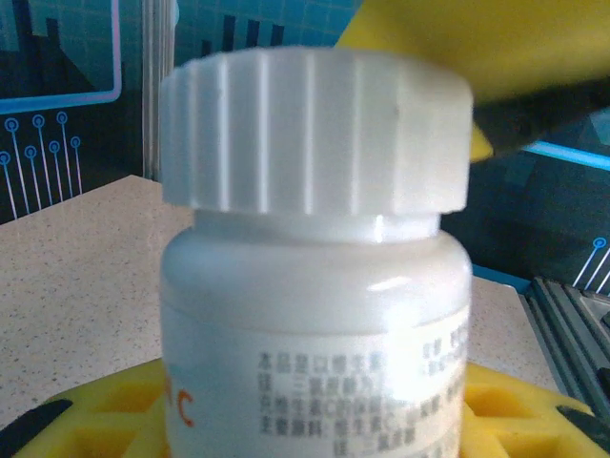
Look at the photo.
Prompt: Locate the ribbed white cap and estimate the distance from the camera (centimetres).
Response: (315,134), 4.8cm

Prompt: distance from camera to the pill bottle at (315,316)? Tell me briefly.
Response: That's 4.6cm.

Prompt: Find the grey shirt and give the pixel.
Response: I'd need a view that shows the grey shirt, and this one doesn't.

